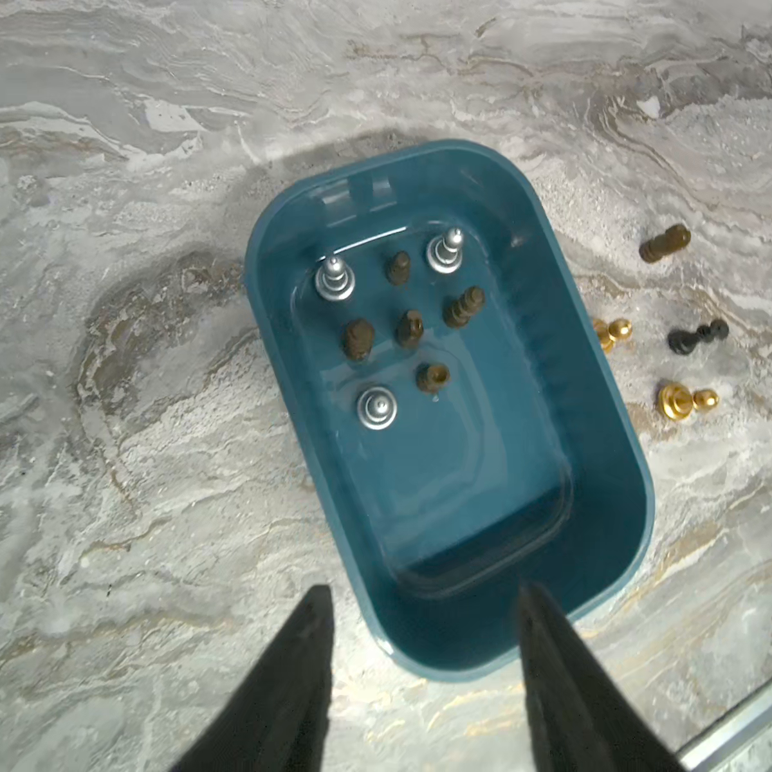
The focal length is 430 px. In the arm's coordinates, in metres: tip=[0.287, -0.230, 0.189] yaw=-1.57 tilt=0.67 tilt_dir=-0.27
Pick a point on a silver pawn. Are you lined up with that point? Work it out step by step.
Silver pawn: at (445, 253)
Going straight down, the gripper lands at: (371, 506)
Offset right in the picture ≈ 0.042 m
Offset up in the picture ≈ 0.147 m
Picture right, in the arm's axes = (cos(yaw), sin(yaw)) = (cos(-1.57), sin(-1.57)) = (0.001, -1.000)
Picture up, in the arm's axes = (-sin(yaw), cos(yaw)) = (1.000, 0.001)
Move = offset right × picture right + offset up × picture up = 0.042 × (0.001, -1.000) + 0.147 × (1.000, 0.001) = (0.147, -0.042) m
Target = tip + move = (0.287, -0.230) + (0.147, -0.042) = (0.434, -0.272) m
Length of the move = √(0.147² + (-0.042)²) = 0.153 m
Lined up (within 0.02 m)? 0.153 ≥ 0.02, so no
